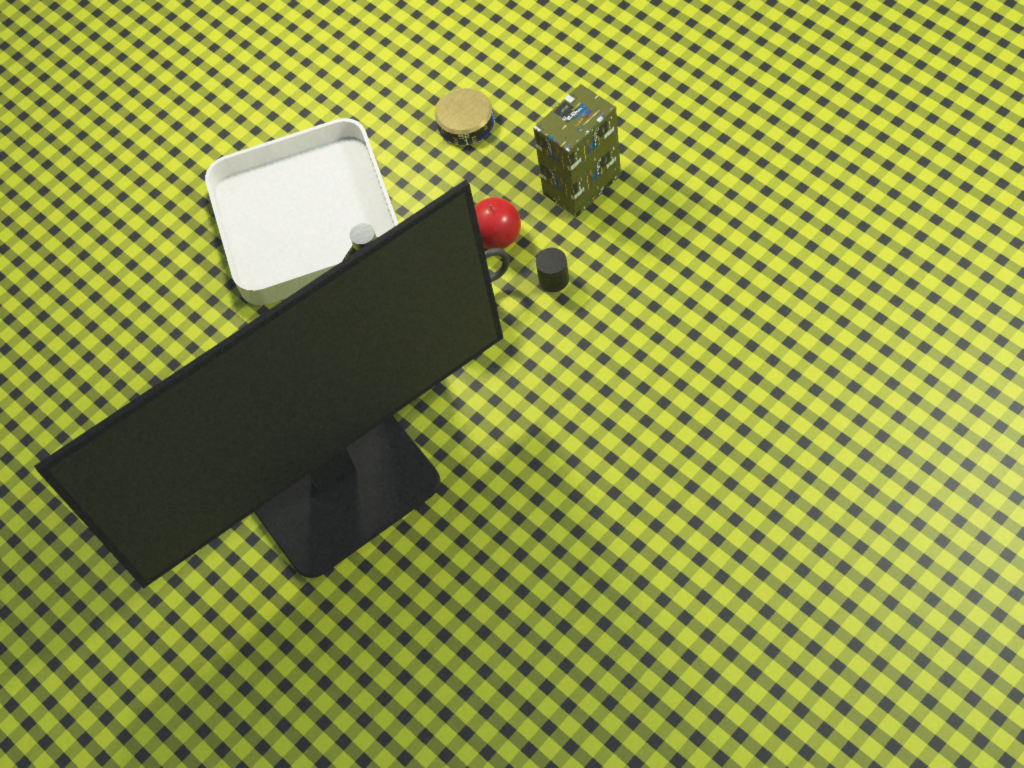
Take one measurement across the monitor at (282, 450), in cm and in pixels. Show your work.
Actual size ≈ 54.1 cm
Endpoints: (118, 560), (496, 309)
Size in pixels = √((496 − 118)² + (560 − 309)²) = 454 px
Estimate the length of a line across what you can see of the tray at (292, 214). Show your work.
Actual size ≈ 24.5 cm
Endpoints: (221, 238), (383, 184)
Size in pixels = √((383 − 221)² + (238 − 184)²) = 171 px
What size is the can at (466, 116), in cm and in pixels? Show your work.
Actual size ≈ 8.5 cm
Endpoints: (435, 116), (493, 116)
Size in pixels = 493 − 435 = 58 px
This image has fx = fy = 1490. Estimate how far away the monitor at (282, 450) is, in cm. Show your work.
Depth = focal length × actual size ÷ size in pixels = 1490 × 54.1 ÷ 454 = 177.6 cm
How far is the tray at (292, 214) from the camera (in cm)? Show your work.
Depth = focal length × actual size ÷ size in pixels = 1490 × 24.5 ÷ 171 = 213.5 cm
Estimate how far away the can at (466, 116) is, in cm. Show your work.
Depth = focal length × actual size ÷ size in pixels = 1490 × 8.5 ÷ 58 = 218.4 cm
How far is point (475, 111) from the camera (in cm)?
216.9
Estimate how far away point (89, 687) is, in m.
1.847
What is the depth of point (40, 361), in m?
2.084
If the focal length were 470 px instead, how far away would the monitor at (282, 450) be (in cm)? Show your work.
Depth = focal length × actual size ÷ size in pixels = 470 × 54.1 ÷ 454 = 56.0 cm
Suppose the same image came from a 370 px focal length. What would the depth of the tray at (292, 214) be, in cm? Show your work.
Depth = focal length × actual size ÷ size in pixels = 370 × 24.5 ÷ 171 = 53.0 cm
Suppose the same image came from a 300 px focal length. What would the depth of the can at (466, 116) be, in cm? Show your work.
Depth = focal length × actual size ÷ size in pixels = 300 × 8.5 ÷ 58 = 44.0 cm
